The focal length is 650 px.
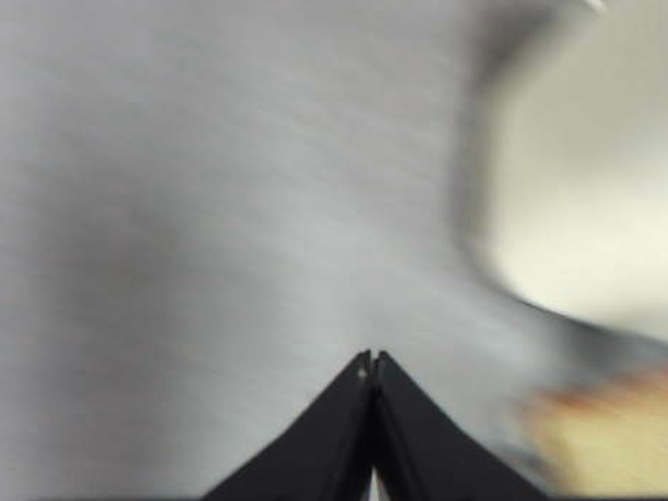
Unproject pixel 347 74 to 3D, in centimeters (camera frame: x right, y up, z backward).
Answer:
(0.8, 10.4, -38.2)

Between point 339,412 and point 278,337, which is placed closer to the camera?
point 339,412

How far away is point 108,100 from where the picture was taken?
33.4cm

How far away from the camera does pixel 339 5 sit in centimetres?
39.9

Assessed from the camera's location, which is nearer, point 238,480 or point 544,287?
point 238,480

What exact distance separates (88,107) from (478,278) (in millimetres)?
220

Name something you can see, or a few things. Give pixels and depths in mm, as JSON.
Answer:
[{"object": "blurred toaster", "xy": [619, 197], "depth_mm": 258}]

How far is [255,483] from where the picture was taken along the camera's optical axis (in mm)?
83

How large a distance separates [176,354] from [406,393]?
0.210 metres

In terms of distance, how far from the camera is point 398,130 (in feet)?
1.243

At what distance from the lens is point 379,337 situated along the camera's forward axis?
1.084 feet

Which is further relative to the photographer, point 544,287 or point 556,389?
point 556,389

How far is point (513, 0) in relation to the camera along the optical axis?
44.5 cm

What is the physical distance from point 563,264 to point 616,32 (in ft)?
0.345

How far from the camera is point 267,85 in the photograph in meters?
0.364

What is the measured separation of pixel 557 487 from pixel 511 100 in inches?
8.09

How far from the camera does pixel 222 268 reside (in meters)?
0.320

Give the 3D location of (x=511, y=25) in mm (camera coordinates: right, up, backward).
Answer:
(120, 153, -435)
